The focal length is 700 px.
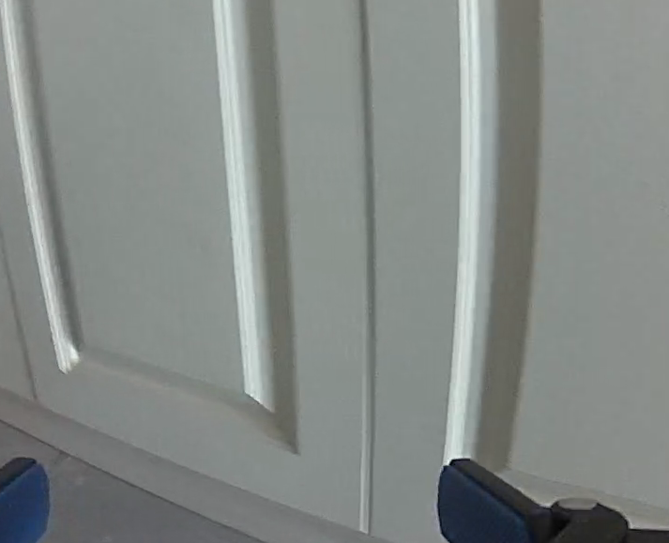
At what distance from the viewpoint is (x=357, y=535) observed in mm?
559

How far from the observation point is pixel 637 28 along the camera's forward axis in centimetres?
29.9

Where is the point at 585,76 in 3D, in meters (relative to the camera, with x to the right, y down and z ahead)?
(0.125, -0.096, 0.322)

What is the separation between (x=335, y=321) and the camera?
1.518 ft

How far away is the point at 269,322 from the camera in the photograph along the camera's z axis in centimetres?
49.3

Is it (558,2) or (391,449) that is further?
(391,449)

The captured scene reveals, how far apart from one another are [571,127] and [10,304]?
56.1cm

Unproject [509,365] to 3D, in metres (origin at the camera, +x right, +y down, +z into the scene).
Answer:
(0.105, 0.055, 0.412)

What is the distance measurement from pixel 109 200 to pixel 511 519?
18.75 inches

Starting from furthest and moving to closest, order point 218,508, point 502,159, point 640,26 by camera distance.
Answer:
point 218,508, point 502,159, point 640,26

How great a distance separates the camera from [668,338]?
35.2 centimetres

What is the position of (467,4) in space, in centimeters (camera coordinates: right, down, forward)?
(7.0, -13.6, 33.6)

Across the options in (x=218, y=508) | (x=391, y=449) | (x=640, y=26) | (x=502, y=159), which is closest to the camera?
(x=640, y=26)

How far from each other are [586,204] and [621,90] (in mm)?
63

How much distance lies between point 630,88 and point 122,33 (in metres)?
0.330

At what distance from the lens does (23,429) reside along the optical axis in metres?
0.771

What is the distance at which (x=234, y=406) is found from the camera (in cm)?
55.0

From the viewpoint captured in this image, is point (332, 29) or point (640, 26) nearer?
point (640, 26)

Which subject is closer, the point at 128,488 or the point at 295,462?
the point at 295,462

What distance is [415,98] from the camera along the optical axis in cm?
37.2

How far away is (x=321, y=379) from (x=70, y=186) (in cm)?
25.7

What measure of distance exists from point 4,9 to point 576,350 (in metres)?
0.491

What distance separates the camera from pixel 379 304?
439 mm
